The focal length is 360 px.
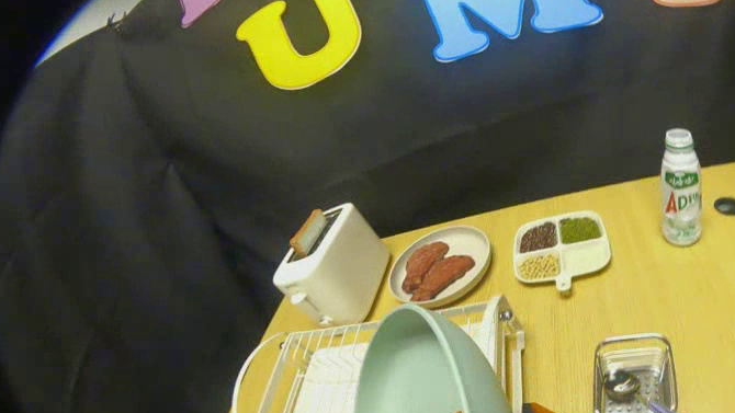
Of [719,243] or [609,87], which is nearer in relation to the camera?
[719,243]

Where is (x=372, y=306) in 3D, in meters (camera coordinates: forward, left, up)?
(0.643, -0.003, -0.206)

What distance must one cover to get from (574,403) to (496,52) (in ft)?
2.23

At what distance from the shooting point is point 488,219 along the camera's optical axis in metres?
0.69

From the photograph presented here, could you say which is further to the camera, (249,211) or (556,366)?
(249,211)

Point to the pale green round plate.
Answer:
(422,385)

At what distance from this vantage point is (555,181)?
0.71m

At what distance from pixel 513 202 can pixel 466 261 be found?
0.906 feet

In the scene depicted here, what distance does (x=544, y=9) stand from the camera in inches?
20.72

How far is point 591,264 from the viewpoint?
43.2 cm

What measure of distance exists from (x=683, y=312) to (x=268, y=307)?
113.6cm

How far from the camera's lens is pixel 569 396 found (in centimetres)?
29.6

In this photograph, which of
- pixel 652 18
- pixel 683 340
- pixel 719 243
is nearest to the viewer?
pixel 683 340

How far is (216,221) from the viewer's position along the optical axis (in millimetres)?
1055

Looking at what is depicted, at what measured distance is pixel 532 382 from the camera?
34.0cm

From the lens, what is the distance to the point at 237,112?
0.84m

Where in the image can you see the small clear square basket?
[636,387]

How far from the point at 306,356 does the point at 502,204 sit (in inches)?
22.05

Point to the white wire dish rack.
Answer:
[291, 396]

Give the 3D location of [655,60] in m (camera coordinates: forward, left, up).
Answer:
(0.490, -0.506, 0.375)
